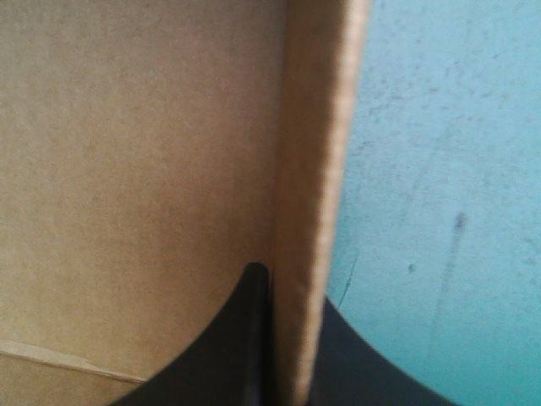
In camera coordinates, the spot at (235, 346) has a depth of 3.0 inches.
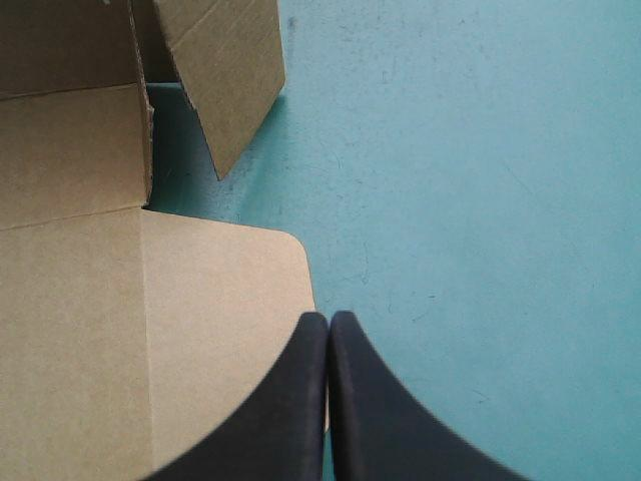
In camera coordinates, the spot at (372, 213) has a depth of 12.9 inches.
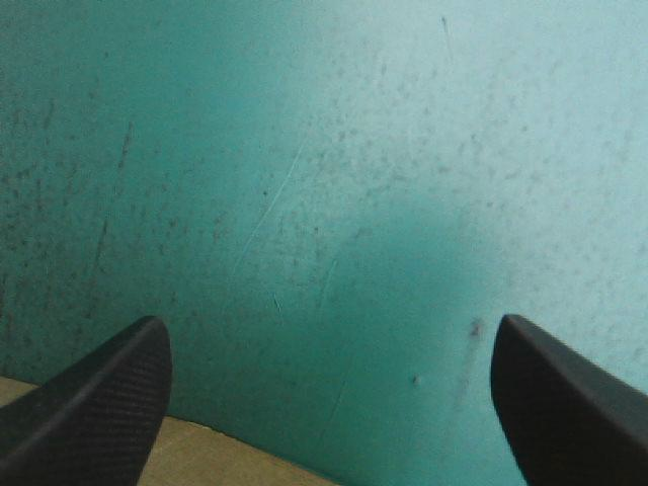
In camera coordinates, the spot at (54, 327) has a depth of 10.7 inches.
